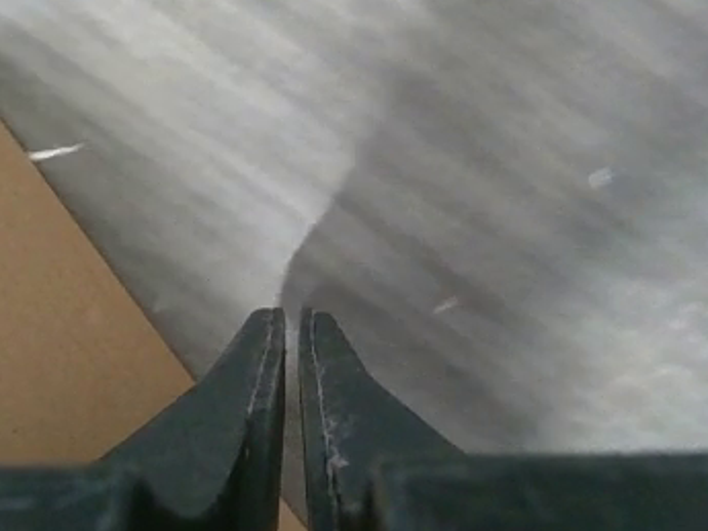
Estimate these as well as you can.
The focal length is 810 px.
distance from camera to the spot at pixel <446, 339> in cm? Number only.
Answer: 15.4
Distance, the spot at pixel <159, 470> to the spot at pixel <323, 203> in cm? Number only.
Answer: 8.1
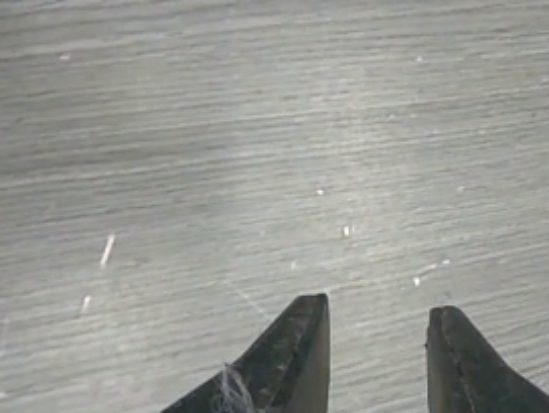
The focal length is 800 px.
distance from camera to the spot at pixel <17, 55> in cm? Number only.
Answer: 23.0
Distance, the spot at pixel <440, 55> to the spot at pixel <173, 49> in cm? Number only.
Answer: 9.1
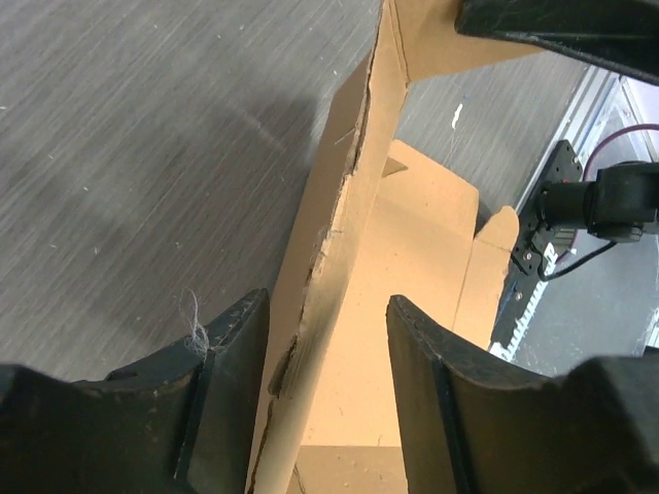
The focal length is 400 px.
distance from camera to the spot at pixel <565, 161> in cm? Number only.
Answer: 57.3
Distance, the spot at pixel <293, 156> to the spot at pixel <385, 202> in cm? Number only.
Answer: 10.8
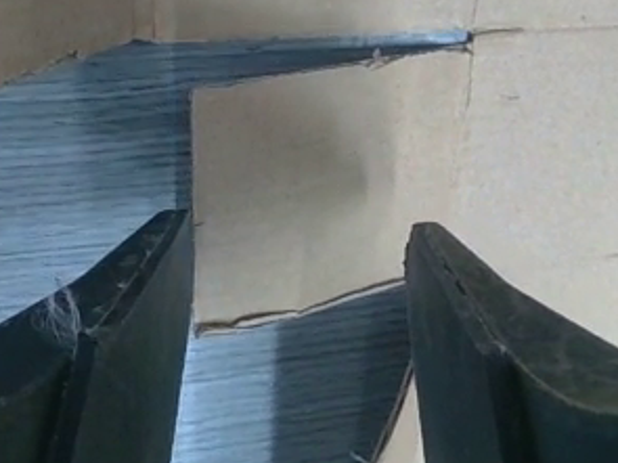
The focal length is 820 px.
distance from camera to the spot at pixel <581, 388> in cm? Number only.
Answer: 7.4
Distance, the spot at pixel <105, 160> to the spot at pixel <598, 55> in cm? Number only.
Answer: 10.1
